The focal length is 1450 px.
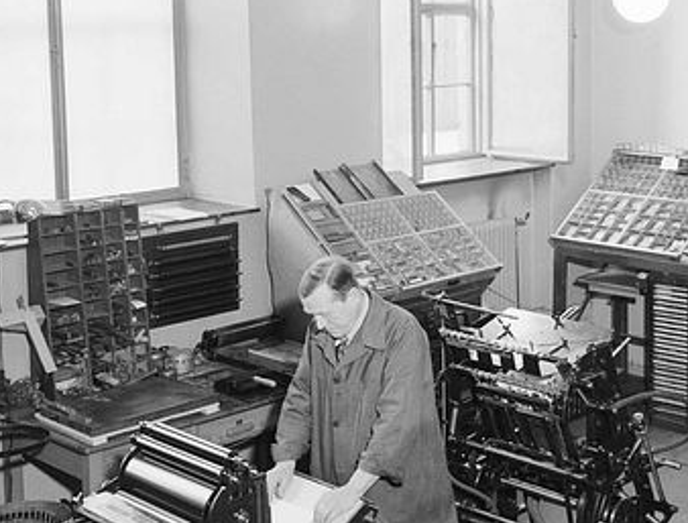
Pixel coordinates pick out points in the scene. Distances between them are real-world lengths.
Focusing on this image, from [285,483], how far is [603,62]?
4778mm

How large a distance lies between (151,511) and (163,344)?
2737 millimetres

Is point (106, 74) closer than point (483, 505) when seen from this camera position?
No

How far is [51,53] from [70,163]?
18.5 inches

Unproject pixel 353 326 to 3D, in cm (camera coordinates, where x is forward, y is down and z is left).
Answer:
(438, 20, -3)

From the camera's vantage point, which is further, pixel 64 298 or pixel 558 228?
pixel 558 228

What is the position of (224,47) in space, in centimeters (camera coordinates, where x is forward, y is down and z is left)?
(657, -94, 52)

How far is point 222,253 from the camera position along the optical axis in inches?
250

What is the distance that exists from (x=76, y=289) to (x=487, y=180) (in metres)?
2.97

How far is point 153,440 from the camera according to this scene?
3.69m

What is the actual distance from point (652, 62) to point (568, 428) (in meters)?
3.61

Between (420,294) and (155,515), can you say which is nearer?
(155,515)

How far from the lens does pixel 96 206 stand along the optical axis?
5.75 meters

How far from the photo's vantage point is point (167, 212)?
656 centimetres

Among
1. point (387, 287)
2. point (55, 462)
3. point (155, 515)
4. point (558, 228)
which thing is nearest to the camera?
point (155, 515)

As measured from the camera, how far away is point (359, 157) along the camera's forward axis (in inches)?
273

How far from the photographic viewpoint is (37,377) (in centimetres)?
563

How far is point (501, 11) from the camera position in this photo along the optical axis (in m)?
8.20

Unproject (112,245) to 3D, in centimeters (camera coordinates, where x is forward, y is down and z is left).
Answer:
(577, -6, 89)

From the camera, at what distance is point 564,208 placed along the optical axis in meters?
8.26

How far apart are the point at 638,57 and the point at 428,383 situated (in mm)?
4232

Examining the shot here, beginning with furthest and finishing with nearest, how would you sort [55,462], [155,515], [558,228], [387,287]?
1. [558,228]
2. [387,287]
3. [55,462]
4. [155,515]

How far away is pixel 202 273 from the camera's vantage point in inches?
247
